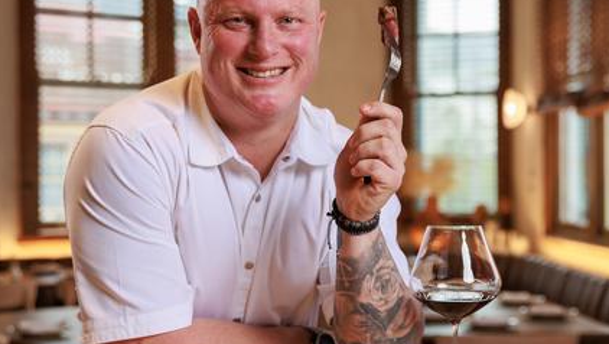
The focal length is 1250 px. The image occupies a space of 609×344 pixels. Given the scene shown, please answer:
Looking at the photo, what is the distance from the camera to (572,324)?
5.61m

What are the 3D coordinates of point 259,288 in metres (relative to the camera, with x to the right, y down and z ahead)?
(-0.08, 0.19, 2.06)

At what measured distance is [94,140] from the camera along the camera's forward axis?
195 cm

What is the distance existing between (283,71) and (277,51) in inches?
1.4

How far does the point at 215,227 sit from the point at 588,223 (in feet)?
21.0

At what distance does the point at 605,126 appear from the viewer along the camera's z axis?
25.4 feet

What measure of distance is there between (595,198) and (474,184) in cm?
194

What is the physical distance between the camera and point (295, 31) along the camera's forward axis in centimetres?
197

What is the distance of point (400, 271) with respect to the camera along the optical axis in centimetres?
206

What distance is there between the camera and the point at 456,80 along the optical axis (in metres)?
9.69

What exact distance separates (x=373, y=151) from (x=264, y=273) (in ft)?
1.21

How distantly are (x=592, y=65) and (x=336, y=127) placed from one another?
19.0 feet

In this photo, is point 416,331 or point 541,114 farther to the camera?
point 541,114

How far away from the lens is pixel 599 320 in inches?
270

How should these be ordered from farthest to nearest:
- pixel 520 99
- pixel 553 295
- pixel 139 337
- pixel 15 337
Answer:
pixel 520 99, pixel 553 295, pixel 15 337, pixel 139 337

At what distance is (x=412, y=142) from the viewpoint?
975cm

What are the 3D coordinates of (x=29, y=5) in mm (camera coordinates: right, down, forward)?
(-1901, -1152, 8671)

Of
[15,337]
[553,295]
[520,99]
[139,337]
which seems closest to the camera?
[139,337]

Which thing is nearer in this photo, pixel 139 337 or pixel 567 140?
pixel 139 337

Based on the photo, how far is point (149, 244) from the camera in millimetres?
1879

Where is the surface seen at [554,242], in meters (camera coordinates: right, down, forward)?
(1.76, 0.49, 8.73)

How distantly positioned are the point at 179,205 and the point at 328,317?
1.01 feet

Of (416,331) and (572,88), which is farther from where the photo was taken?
(572,88)
